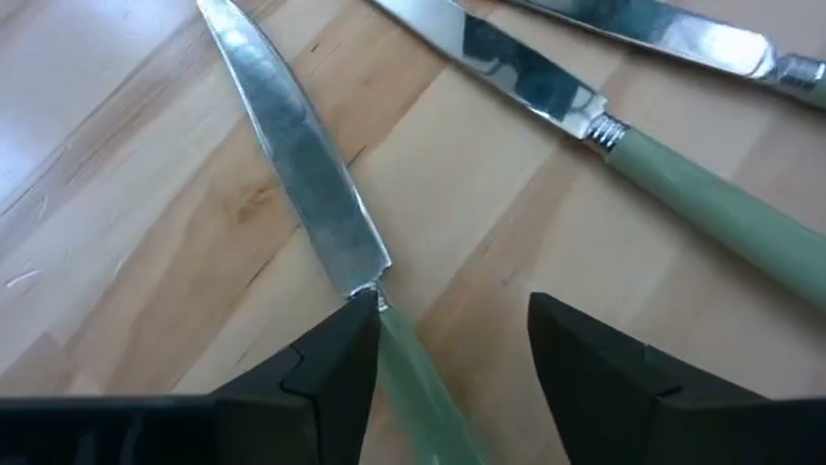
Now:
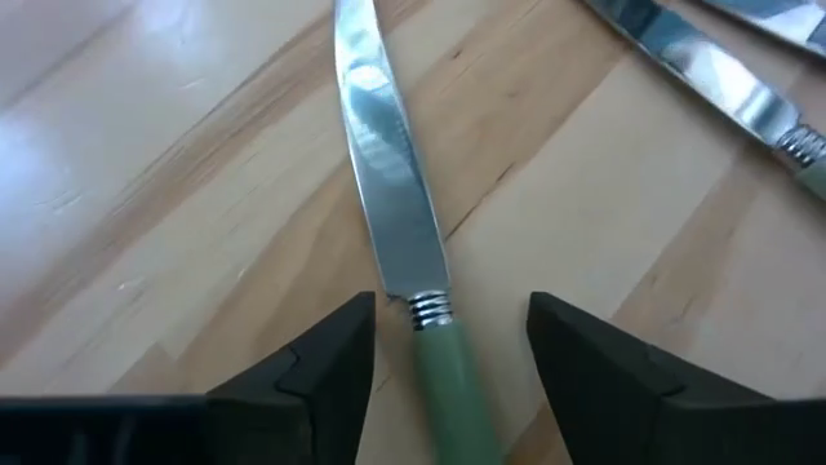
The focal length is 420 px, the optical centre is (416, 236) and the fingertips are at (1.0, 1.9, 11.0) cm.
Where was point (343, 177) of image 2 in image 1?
[210, 171]
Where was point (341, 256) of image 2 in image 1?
[208, 246]
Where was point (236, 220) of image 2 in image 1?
[115, 216]
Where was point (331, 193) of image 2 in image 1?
[200, 185]
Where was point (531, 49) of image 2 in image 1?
[376, 46]
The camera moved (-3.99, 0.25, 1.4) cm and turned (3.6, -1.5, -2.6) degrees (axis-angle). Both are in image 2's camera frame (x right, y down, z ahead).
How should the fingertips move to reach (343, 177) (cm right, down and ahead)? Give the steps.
In image 1: (210, 171)
Lens distortion: small
Corrected for the turn = (210, 171) rotated by (-3.6, 1.5, 2.6) degrees = (228, 190)
Disparity in x = 228 - 343 = -115 px
Pixels from centre = 228 - 416 = -188 px
Depth = (focal length · move right - pixels from centre · move ahead) / disparity = (420 · (-3.99) - (-188) · 1.4) / (-115) = (-1675.8 - (-263.2)) / (-115) = -1412.6 / (-115) = 12.3 cm
Right of the camera = (x - centre x) · depth / focal length = (343 - 416) · 12.3 / 420 = -2.1 cm
Down from the camera = (y - centre y) · depth / focal length = (177 - 236) · 12.3 / 420 = -1.7 cm
Offset = (right, down, depth) - fingertips = (-2.1, -1.7, 12.3) - (1.0, 1.9, 11.0) = (-3.1, -3.6, 1.3) cm
Would the fingertips close on that exact spot? no
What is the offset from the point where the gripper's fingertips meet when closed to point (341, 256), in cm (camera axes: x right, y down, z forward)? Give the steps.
In image 1: (208, 246)
Lens distortion: small
Corrected for the turn = (208, 246) rotated by (-3.6, 1.5, 2.6) degrees = (220, 263)
Disparity in x = 220 - 341 = -121 px
Pixels from centre = 220 - 416 = -196 px
Depth = (focal length · move right - pixels from centre · move ahead) / disparity = (420 · (-3.99) - (-196) · 1.4) / (-121) = (-1675.8 - (-274.4)) / (-121) = -1401.4 / (-121) = 11.6 cm
Right of the camera = (x - centre x) · depth / focal length = (341 - 416) · 11.6 / 420 = -2.1 cm
Down from the camera = (y - centre y) · depth / focal length = (256 - 236) · 11.6 / 420 = 0.6 cm
Offset = (right, down, depth) - fingertips = (-2.1, 0.6, 11.6) - (1.0, 1.9, 11.0) = (-3.1, -1.3, 0.6) cm
Would the fingertips close on that exact spot? maybe
